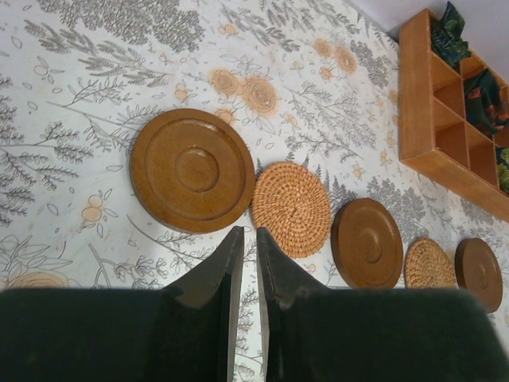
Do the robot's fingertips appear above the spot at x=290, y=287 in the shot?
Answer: yes
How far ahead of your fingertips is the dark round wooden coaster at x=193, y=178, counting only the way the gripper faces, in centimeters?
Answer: 9.7 centimeters
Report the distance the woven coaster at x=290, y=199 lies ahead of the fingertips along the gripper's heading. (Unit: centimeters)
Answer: 11.4 centimeters
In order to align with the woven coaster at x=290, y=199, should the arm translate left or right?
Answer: right
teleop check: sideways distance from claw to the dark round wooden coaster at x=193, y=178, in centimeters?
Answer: left: 4.9 centimeters
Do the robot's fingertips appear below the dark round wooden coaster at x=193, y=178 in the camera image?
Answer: yes
